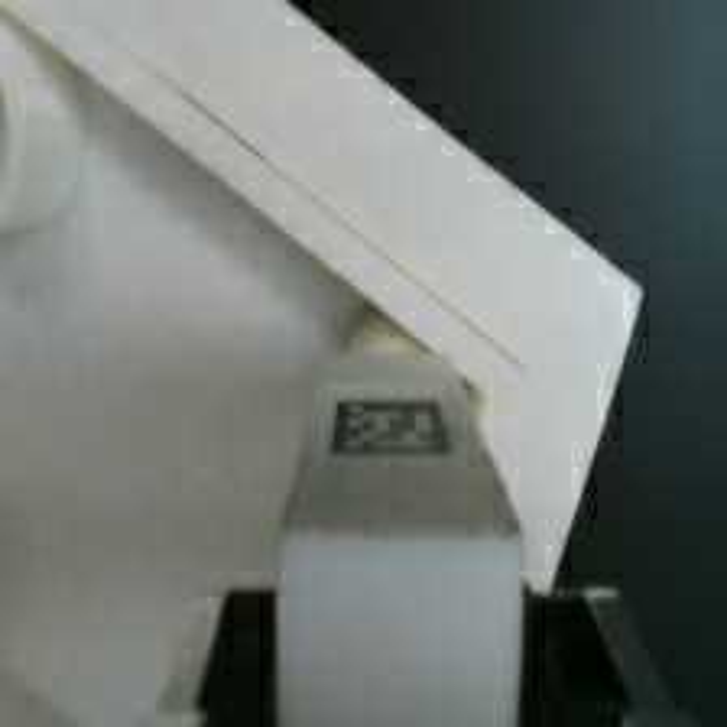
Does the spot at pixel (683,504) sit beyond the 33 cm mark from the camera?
No

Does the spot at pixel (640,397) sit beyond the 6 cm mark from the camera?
Yes

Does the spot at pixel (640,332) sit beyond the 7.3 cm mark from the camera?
Yes

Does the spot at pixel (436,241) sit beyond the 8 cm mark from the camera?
Yes

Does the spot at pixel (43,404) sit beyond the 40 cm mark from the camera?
No

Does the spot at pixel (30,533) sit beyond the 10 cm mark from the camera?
Yes

